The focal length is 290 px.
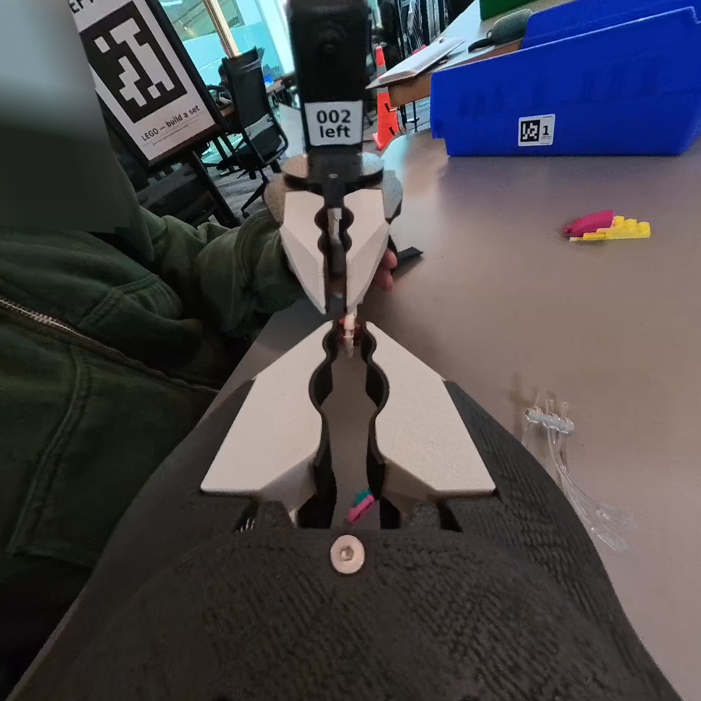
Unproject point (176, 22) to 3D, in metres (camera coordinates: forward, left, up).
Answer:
(4.244, 2.505, 4.740)

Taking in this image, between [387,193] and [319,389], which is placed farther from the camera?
[387,193]

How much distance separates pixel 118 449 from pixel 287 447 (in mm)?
201

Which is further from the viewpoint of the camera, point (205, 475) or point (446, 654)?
point (205, 475)

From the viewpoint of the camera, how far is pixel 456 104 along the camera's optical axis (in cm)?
38.0

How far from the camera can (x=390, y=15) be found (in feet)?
11.913

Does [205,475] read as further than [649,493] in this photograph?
No

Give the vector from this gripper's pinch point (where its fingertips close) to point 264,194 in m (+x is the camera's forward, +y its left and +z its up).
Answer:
(0.038, 0.055, 0.088)

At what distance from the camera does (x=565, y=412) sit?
0.519 feet

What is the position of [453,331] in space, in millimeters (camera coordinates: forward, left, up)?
(222, -78, 14)

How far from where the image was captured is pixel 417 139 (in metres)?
0.551

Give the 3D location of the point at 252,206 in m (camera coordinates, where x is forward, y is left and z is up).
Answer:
(3.030, 1.014, 1.488)

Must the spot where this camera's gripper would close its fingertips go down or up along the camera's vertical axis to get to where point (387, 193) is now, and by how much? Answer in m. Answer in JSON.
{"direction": "up", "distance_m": 0.088}

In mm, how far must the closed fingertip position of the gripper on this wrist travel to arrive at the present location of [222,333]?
252

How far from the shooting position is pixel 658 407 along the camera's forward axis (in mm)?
147

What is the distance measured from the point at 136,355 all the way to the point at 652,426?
1.157ft

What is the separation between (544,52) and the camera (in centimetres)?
28.4

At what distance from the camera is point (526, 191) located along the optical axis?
315mm

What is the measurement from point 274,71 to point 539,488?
6534 mm

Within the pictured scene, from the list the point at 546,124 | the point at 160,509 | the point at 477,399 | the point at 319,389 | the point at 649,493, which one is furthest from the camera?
the point at 546,124

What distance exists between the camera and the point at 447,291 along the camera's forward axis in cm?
25.4

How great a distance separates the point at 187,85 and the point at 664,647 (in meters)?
1.042

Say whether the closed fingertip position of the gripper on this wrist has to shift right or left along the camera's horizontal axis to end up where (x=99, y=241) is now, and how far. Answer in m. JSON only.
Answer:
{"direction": "left", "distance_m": 0.226}

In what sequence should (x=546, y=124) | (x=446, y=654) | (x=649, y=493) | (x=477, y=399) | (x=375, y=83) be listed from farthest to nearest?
1. (x=375, y=83)
2. (x=546, y=124)
3. (x=477, y=399)
4. (x=649, y=493)
5. (x=446, y=654)

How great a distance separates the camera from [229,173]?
3809 mm

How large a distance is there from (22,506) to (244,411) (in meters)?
0.178

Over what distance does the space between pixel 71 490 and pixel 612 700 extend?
0.251m
